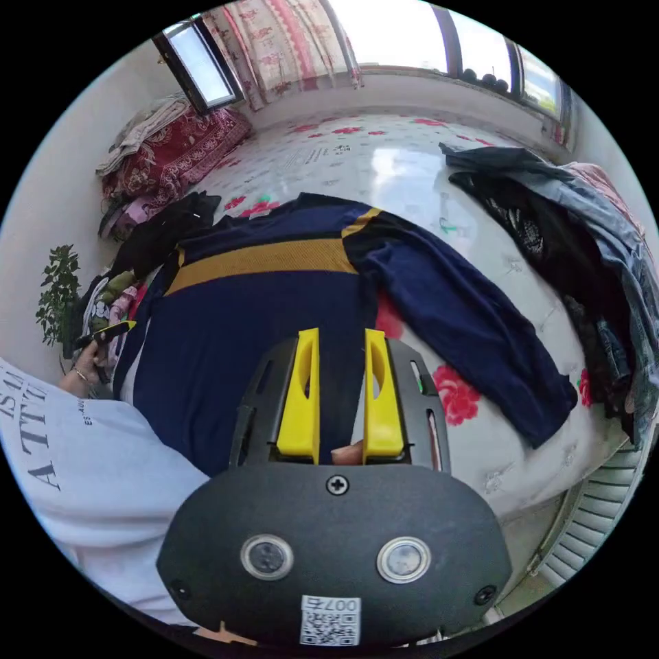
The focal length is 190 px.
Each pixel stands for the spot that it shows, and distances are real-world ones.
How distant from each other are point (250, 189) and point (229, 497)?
803mm

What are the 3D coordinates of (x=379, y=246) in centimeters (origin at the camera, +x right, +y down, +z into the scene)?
(9.1, -15.6, 31.4)

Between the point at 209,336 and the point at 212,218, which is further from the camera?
the point at 212,218

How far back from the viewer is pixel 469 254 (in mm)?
282

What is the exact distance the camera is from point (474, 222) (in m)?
0.307

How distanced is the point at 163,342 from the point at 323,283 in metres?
0.393

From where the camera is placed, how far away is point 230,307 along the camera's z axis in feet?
1.096

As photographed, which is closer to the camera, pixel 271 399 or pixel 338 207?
pixel 271 399

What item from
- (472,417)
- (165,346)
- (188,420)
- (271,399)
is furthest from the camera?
(165,346)

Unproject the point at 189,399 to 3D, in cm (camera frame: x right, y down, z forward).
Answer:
(-24.8, 11.5, 28.7)

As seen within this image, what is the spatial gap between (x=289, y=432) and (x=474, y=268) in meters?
0.354

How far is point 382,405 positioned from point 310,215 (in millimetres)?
439

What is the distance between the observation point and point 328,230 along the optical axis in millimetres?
354

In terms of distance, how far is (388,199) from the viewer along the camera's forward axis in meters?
0.373

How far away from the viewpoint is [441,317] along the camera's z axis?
0.248 meters

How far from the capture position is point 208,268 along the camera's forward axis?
1.337 feet

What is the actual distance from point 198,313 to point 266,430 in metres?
0.388

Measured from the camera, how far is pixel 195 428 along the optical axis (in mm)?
265

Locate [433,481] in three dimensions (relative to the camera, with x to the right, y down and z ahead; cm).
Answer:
(3.1, 4.3, 4.2)

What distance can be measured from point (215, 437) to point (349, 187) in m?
0.617

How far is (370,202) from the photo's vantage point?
0.378 meters

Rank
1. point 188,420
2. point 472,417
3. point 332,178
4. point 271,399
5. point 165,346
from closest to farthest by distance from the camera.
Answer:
point 271,399 < point 472,417 < point 188,420 < point 165,346 < point 332,178
